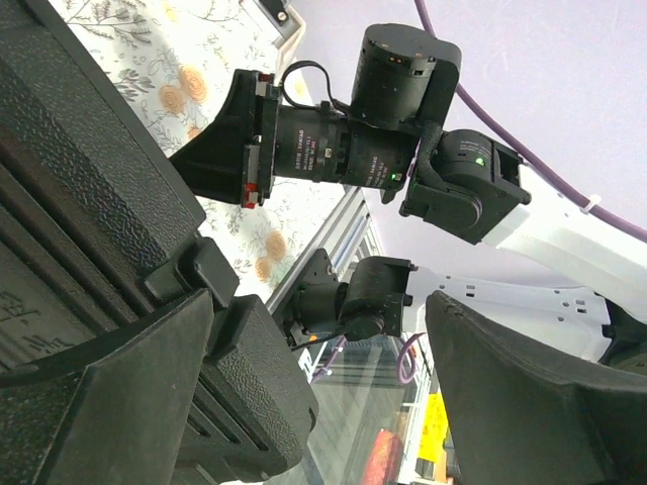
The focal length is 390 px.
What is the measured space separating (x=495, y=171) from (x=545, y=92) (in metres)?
0.350

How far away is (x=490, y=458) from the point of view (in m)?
0.092

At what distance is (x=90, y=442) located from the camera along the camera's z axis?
74mm

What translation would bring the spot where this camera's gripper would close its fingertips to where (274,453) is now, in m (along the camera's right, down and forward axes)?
(-0.020, 0.077, 0.032)

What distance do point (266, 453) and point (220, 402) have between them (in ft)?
0.128

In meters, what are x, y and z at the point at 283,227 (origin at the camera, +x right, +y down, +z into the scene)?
(-0.055, -0.026, 0.510)

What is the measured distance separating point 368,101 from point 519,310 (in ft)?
0.859

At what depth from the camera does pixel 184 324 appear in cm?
12.3

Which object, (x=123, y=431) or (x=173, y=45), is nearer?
(x=123, y=431)

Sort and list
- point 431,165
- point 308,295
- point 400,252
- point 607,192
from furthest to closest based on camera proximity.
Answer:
1. point 400,252
2. point 607,192
3. point 308,295
4. point 431,165

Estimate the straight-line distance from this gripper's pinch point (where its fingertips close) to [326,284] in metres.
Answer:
0.345

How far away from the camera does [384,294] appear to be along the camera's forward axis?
1.381 feet

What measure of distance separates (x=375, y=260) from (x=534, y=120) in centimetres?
33.4

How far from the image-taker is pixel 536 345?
93 mm

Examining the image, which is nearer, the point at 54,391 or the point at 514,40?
the point at 54,391

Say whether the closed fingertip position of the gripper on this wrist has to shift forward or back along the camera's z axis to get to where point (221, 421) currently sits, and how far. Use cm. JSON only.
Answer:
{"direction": "forward", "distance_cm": 2.1}

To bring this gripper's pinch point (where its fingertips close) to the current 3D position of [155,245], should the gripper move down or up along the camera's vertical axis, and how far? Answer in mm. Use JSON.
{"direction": "up", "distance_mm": 20}

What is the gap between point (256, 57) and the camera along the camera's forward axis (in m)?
0.499

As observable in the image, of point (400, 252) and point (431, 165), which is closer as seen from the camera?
point (431, 165)

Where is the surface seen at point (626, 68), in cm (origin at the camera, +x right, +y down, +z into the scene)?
(38.5, -23.1, 49.8)

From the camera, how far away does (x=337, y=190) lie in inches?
26.07

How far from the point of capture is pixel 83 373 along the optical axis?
0.073 metres

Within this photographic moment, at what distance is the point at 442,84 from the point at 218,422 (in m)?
0.235

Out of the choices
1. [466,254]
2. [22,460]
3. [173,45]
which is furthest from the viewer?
[466,254]

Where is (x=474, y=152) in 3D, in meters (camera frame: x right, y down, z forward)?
(0.112, -0.073, 0.295)

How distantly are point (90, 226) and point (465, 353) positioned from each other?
12.2 centimetres

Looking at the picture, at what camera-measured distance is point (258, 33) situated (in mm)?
510
